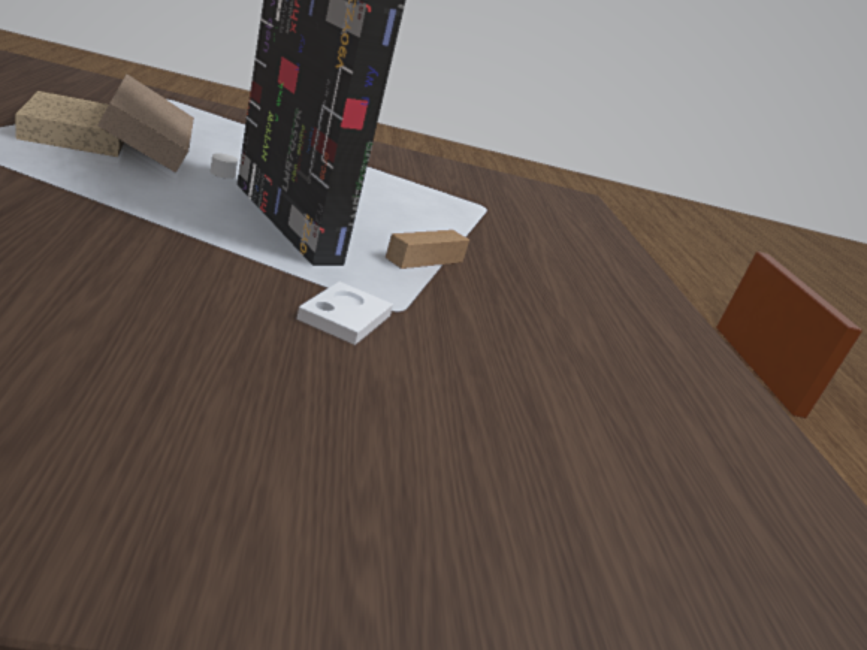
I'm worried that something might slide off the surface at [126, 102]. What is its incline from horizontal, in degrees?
23 deg
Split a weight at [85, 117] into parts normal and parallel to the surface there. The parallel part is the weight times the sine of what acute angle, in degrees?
0 deg
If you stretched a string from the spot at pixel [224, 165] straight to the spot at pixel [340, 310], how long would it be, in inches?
11.1 inches
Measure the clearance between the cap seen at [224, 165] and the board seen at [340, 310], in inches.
9.4 inches
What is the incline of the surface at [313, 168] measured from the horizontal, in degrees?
90 deg
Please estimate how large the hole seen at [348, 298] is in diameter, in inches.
0.9 inches
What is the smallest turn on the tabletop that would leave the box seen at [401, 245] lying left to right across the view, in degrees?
43 deg
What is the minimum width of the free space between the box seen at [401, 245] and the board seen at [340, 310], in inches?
3.5 inches
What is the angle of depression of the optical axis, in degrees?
26 deg
